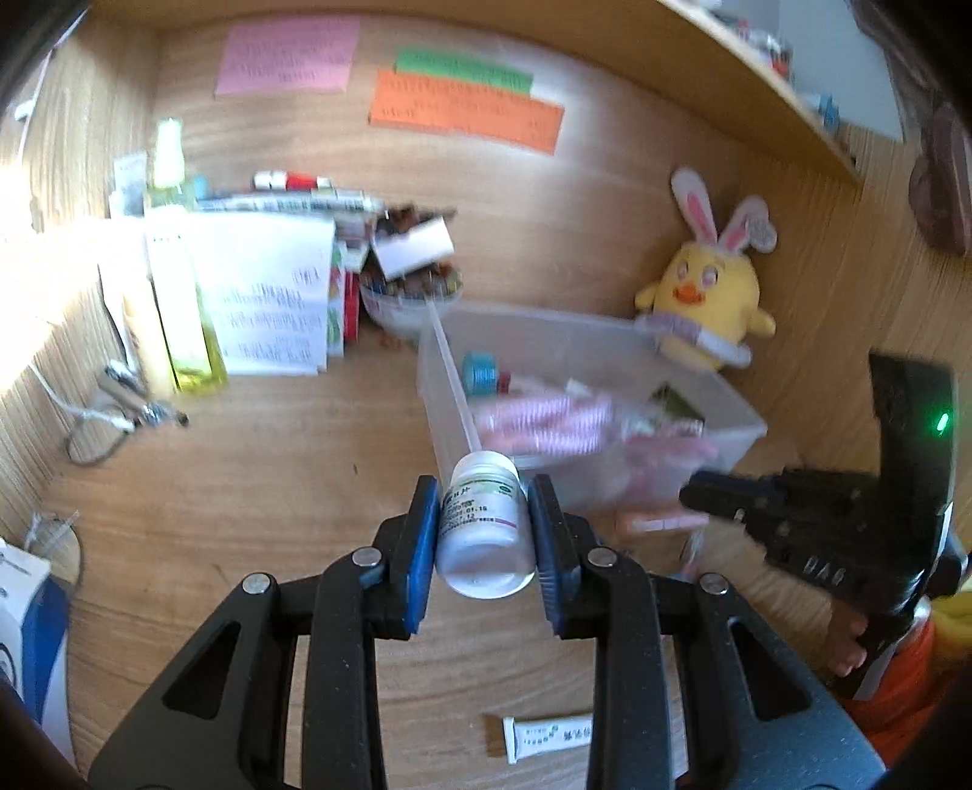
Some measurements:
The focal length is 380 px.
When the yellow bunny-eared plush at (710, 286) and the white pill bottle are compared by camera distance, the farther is the yellow bunny-eared plush.
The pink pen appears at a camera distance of 0.28 m.
